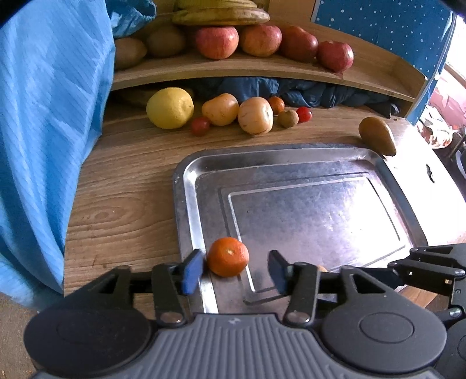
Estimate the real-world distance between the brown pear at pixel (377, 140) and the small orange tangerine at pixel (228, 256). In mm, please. 282
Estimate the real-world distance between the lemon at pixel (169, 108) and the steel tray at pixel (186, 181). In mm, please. 94
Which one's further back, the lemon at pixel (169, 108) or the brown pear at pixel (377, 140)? brown pear
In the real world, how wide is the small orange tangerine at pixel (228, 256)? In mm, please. 31
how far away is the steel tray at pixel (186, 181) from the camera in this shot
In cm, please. 20.5
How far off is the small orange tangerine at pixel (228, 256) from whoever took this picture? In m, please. 0.156
